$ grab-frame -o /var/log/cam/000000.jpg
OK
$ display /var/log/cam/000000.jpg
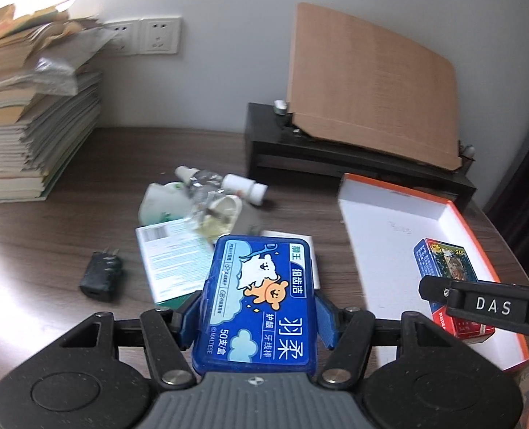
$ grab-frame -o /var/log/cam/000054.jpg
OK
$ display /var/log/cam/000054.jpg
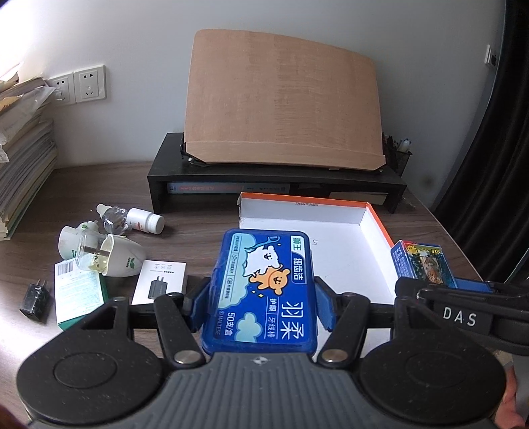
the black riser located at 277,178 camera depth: 383 mm
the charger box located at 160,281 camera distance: 260 mm
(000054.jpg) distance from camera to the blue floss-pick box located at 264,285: 125 mm
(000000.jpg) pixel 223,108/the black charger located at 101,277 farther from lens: pixel 223,108
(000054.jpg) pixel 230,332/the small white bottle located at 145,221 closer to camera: pixel 230,332
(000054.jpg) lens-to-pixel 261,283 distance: 126 mm
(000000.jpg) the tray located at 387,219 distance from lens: 397 mm
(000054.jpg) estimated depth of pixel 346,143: 432 mm
